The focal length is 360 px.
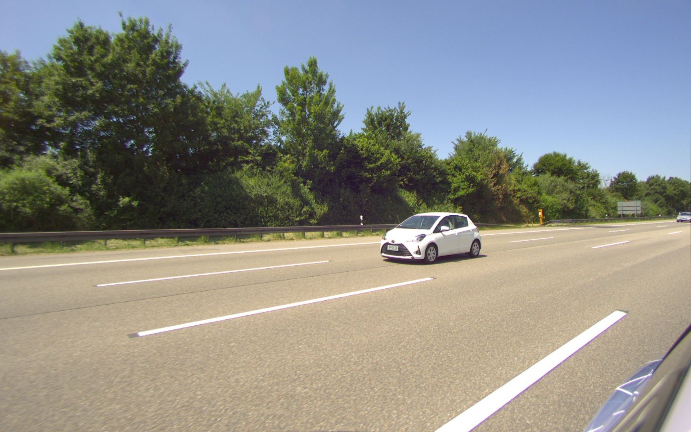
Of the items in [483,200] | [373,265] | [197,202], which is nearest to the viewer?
[373,265]

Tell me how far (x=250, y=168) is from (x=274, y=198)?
3652mm

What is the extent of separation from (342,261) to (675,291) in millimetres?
7480

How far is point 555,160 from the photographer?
6214 centimetres

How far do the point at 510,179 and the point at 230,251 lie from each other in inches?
1990

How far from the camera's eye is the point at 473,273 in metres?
8.80

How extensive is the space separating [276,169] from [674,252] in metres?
23.5

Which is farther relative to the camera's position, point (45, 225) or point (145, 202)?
point (145, 202)

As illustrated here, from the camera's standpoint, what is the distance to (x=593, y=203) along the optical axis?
6868cm

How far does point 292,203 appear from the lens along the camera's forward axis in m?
26.8

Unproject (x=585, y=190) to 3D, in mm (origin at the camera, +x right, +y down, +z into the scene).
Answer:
(47686, -3969, 69832)

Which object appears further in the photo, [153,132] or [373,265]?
[153,132]

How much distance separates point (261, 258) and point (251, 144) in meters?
20.3

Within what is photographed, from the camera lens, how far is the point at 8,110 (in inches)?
758

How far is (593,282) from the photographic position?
25.4ft

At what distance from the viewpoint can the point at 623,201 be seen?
70.7 meters

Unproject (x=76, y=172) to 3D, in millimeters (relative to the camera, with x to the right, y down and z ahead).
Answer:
(-13842, -1969, 18687)

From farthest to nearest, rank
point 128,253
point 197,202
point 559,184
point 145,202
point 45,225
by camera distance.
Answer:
point 559,184 → point 197,202 → point 145,202 → point 45,225 → point 128,253

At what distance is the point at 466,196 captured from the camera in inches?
1605

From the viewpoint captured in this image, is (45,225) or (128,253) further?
(45,225)

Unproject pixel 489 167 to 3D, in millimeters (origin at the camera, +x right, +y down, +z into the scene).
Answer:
(18930, -5355, 45368)

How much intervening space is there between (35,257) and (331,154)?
2312 cm

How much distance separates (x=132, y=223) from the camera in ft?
64.5
